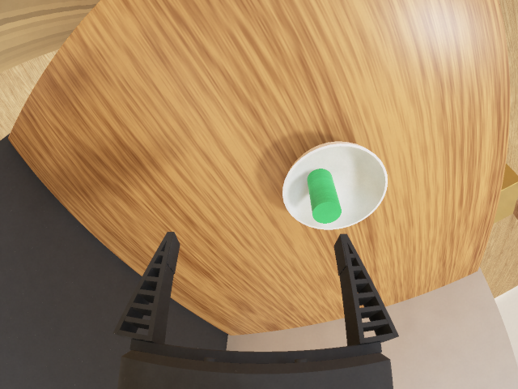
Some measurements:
Q: What distance along the pointing axis separates the jaws from the point at (330, 44)?
1. 0.116 m
2. 0.205 m
A: 2
Q: what sideways move puts the gripper in line with the bowl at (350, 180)?
1. left 0.128 m
2. right 0.128 m
A: 2
Q: gap between jaw tips and the cylinder?
1. 0.723 m
2. 0.081 m
3. 0.349 m
4. 0.168 m
A: 4
Q: If you want to line up with the point at (222, 82), is it a left or a right move?
1. left
2. right
A: 1
Q: Do we move right or left to line up with the point at (330, 44)?
1. right
2. left
A: 1
Q: Is the bowl beyond where the jaws end up after a 0.1 m advance along their pointing direction?
1. No
2. Yes
A: 2
Q: In a straight line, how far is the point at (385, 44) from the fingertips?
1. 0.463 m
2. 0.254 m
A: 2
